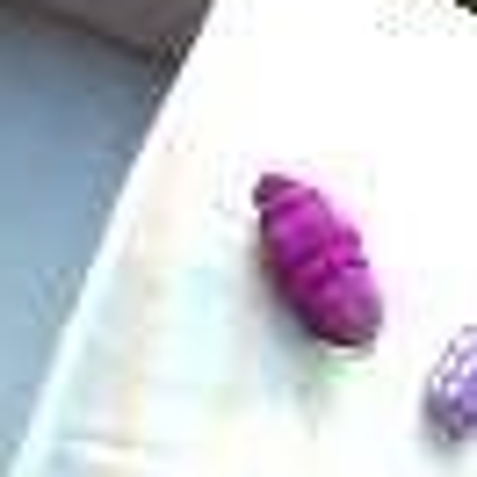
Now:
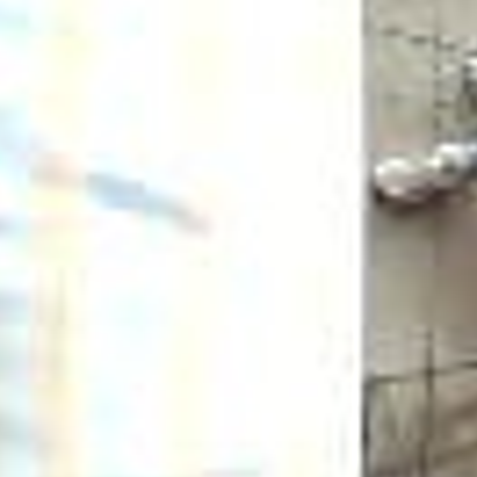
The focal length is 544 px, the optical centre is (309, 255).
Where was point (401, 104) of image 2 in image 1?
out of view
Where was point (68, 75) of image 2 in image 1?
[425, 229]
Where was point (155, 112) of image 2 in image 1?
[462, 256]
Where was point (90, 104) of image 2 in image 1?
[434, 247]
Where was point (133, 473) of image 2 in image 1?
[422, 464]
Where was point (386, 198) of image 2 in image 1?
out of view
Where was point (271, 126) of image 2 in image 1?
out of view
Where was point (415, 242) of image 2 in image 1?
out of view
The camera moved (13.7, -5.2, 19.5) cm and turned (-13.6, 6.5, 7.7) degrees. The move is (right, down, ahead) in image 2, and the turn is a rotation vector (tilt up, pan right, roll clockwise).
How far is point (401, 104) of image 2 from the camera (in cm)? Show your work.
Same point in image 1: out of view, so can't triangulate
Depth ~ 122.0 cm
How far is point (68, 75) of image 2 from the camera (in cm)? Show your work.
Same point in image 1: (425, 229)
Lens distortion: too large to triangulate
Depth ~ 21.6 cm
